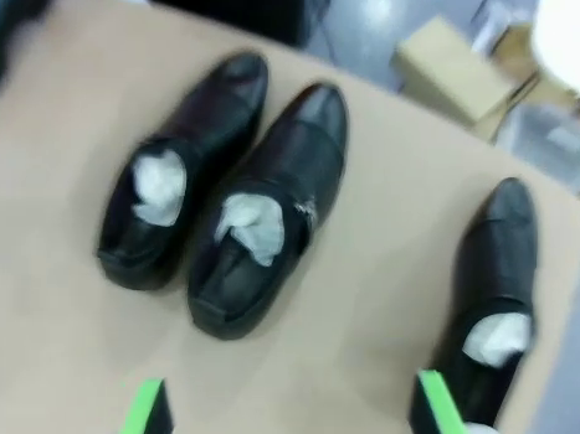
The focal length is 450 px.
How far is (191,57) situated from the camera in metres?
0.490

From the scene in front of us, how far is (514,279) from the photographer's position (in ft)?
1.164

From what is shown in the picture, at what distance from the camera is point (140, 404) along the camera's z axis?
0.114 metres

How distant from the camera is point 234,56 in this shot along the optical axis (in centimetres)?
45.4

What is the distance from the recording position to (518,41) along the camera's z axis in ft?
4.088

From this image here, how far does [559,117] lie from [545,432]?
106.6cm

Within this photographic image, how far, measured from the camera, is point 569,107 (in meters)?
1.337

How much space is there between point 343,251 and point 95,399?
28.7 centimetres

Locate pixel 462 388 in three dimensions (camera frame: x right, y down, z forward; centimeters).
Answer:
(14.1, 13.7, 32.9)

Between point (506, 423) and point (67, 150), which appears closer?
point (506, 423)

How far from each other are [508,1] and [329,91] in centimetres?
164.4

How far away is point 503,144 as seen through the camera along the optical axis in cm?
133.8

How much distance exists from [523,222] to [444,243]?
0.086 m

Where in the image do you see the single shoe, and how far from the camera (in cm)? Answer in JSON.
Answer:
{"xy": [492, 287], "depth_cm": 34.8}

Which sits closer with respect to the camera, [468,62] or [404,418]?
[404,418]

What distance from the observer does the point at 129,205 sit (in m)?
0.392

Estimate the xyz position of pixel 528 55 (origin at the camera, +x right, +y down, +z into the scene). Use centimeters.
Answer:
(77.0, -54.1, 126.8)

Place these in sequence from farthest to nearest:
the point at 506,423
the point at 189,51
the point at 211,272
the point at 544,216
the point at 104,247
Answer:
the point at 189,51
the point at 544,216
the point at 506,423
the point at 211,272
the point at 104,247
